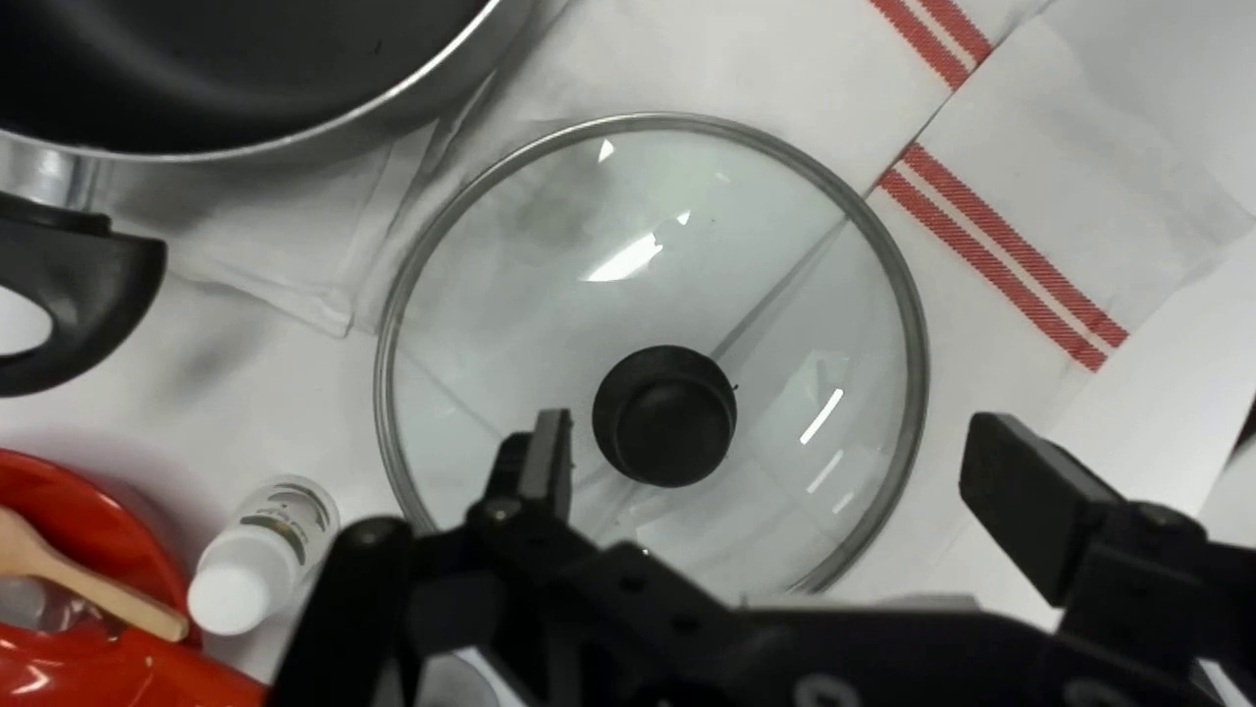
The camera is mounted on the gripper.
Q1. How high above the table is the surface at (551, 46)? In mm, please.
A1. 0mm.

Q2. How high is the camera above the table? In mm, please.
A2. 325mm.

